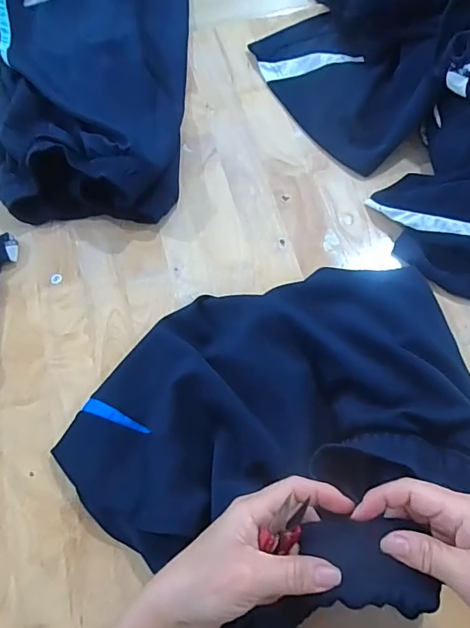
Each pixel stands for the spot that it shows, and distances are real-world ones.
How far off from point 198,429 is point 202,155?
35.2 cm

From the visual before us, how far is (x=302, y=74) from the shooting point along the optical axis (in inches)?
24.89

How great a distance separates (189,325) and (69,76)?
40.4 centimetres

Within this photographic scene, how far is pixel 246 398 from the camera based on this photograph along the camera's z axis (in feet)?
1.389

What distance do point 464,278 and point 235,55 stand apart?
0.449 m

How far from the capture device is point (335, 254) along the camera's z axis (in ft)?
1.708

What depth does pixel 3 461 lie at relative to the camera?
0.454 m

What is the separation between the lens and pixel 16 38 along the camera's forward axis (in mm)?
697

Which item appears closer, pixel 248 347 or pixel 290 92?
pixel 248 347

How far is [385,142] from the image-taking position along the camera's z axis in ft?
1.850

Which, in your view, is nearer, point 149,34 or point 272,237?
point 272,237

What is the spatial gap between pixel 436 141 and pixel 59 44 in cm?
52.8

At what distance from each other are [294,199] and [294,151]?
0.076m

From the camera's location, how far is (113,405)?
446mm

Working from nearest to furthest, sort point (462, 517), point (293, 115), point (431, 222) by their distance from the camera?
1. point (462, 517)
2. point (431, 222)
3. point (293, 115)

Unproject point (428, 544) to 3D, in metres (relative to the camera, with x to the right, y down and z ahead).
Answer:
(0.118, 0.140, 0.278)

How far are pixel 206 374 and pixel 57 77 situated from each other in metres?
0.470

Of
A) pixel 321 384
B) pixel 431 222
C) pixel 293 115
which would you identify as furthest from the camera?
pixel 293 115

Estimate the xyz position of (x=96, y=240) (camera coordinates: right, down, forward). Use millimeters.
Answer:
(-163, -87, 554)

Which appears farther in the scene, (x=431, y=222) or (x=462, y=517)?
(x=431, y=222)

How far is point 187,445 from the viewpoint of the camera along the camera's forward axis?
1.349 feet

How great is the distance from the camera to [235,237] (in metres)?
0.540

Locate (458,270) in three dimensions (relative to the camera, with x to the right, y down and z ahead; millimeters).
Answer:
(233, -46, 476)
